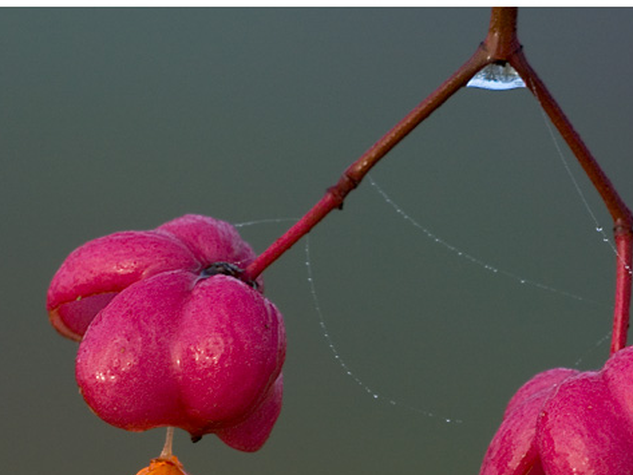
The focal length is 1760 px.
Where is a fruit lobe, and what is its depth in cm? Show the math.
Position in the image: (134, 265)
Endpoints: (46, 300), (233, 228)
Size in the image = sqrt((233 - 46)^2 + (300 - 228)^2) = 200 px
Actual size ≈ 1.0 cm
Depth = focal length * actual size / size in the image = 1760 * 1.0 / 200 = 8.8 cm
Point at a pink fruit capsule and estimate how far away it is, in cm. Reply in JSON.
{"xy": [612, 446], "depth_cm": 8.0}
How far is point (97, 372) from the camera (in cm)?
8.4
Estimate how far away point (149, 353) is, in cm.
8.4
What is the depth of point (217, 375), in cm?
8.4
